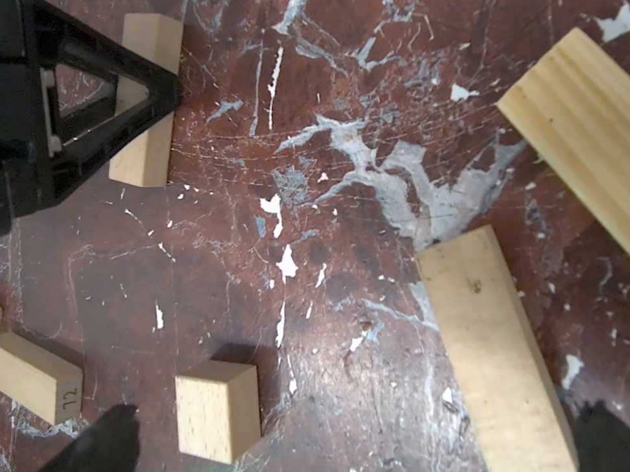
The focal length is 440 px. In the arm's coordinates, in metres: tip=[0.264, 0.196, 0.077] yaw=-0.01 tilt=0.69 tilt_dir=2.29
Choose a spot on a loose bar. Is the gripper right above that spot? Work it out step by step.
Loose bar: pixel (496, 369)
Spot straight below the gripper: (441, 333)
Error right in the picture ≈ 0.021 m
Error up in the picture ≈ -0.004 m
Picture right, in the arm's axes = (cos(yaw), sin(yaw)) = (cos(-0.01), sin(-0.01)) = (1.000, -0.010)
Picture up, in the arm's axes = (-sin(yaw), cos(yaw)) = (0.010, 1.000)
Move = error right × picture right + error up × picture up = 0.021 × (1.000, -0.010) + (-0.004) × (0.010, 1.000) = (0.021, -0.004) m
New position = tip + move = (0.264, 0.196) + (0.021, -0.004) = (0.285, 0.192) m
Distance to move = √(0.021² + (-0.004)²) = 0.021 m
Lined up (within 0.02 m)? 0.021 ≥ 0.02, so no
